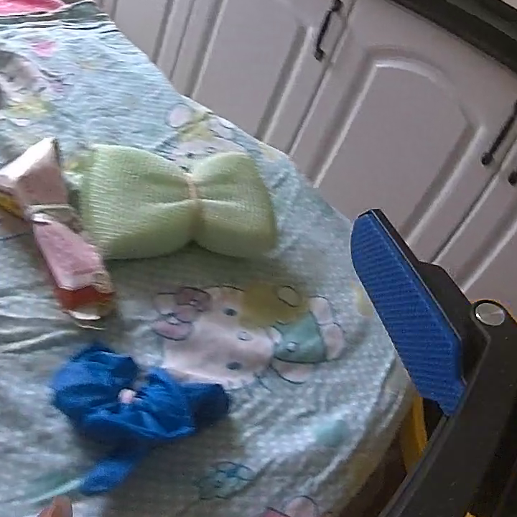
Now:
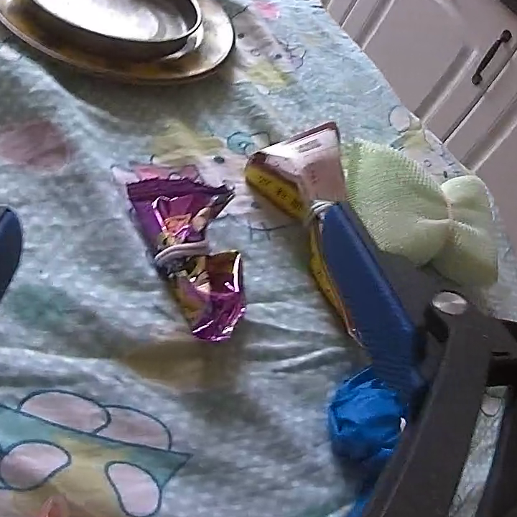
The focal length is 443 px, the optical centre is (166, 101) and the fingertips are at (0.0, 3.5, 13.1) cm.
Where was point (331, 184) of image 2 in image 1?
[48, 190]
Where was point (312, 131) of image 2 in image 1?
[32, 148]
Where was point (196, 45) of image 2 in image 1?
out of view
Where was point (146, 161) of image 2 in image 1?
out of view
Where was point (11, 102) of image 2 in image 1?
out of view
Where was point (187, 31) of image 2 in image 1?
out of view
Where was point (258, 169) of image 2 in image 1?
out of view
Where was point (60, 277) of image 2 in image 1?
out of view
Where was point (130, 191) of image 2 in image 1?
out of view
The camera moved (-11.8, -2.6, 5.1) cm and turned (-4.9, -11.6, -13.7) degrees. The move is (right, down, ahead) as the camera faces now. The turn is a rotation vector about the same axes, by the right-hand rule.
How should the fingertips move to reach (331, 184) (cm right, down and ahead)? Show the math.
Same point in image 1: (48, 190)
Lens distortion: too large to triangulate
Depth by eye: about 23.1 cm
Right of the camera: about 9.2 cm
Down from the camera: about 4.6 cm
Offset = (right, down, depth) - fingertips = (9.2, 4.6, 23.1) - (0.0, 3.5, 13.1) = (9.2, 1.1, 10.0) cm
Between the fingers? no
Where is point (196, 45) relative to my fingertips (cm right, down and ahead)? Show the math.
Same point in image 1: out of view, so can't triangulate
Depth by eye: about 32.1 cm
Right of the camera = (x - centre x) * depth / focal length = (196 - 166) * 32.1 / 443 = 2.2 cm
Down from the camera = (y - centre y) * depth / focal length = (45 - 101) * 32.1 / 443 = -4.1 cm
Offset = (right, down, depth) - fingertips = (2.2, -4.1, 32.1) - (0.0, 3.5, 13.1) = (2.2, -7.6, 19.0) cm
Between the fingers? no
